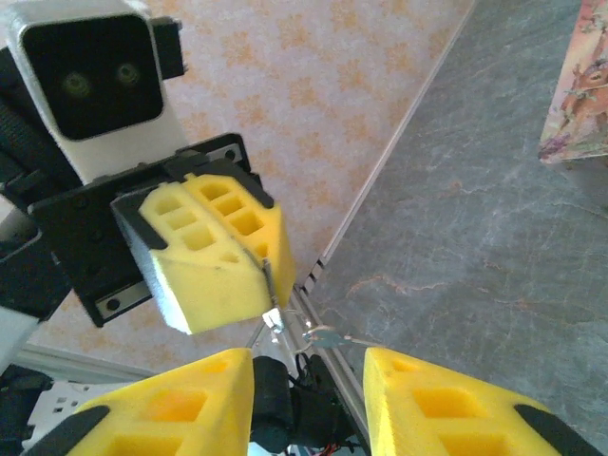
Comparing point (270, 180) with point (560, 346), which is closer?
point (560, 346)

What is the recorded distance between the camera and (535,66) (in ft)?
1.408

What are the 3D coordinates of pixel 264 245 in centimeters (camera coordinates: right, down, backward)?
(-1.5, 0.7, -12.9)

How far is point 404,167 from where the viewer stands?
56.8 cm

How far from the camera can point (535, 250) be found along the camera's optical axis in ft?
1.125

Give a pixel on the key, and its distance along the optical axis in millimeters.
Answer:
(270, 294), 120 millimeters

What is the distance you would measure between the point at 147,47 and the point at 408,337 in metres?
0.391

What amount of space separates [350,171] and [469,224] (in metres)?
0.326

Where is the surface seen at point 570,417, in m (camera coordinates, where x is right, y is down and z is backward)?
(0.193, 0.142, -0.271)

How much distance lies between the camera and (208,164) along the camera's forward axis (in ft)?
0.526

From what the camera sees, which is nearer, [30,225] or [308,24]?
[30,225]

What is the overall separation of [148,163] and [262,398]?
1.017ft

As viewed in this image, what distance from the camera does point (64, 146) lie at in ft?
0.478

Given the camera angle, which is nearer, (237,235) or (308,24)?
(237,235)

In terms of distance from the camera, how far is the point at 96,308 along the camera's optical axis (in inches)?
6.61

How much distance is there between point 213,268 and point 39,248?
0.166 meters

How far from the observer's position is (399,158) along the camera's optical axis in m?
0.589

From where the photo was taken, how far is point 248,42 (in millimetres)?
585
